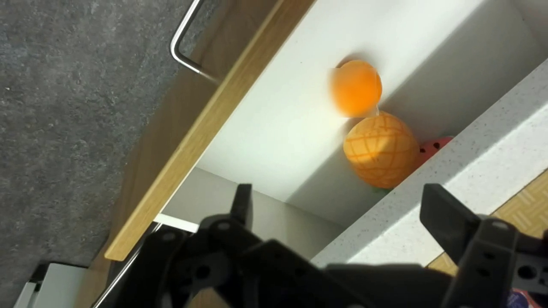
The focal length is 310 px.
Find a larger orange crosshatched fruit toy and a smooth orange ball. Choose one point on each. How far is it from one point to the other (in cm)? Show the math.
Larger orange crosshatched fruit toy: pixel (380, 149), depth ≈ 33.8 cm
Smooth orange ball: pixel (357, 87), depth ≈ 31.9 cm
Gap across the image ≈ 7.0 cm
Depth gap = 33.8 - 31.9 = 1.9 cm
Distance = √(gap across the image² + depth gap²) = √(7.0² + 1.9²) = 7.3 cm
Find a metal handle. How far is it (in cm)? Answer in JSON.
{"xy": [174, 44], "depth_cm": 28.5}
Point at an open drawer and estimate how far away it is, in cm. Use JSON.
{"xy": [274, 132], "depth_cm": 38.3}
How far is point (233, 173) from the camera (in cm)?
41.1
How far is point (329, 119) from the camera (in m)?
0.383
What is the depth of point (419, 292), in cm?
8.6
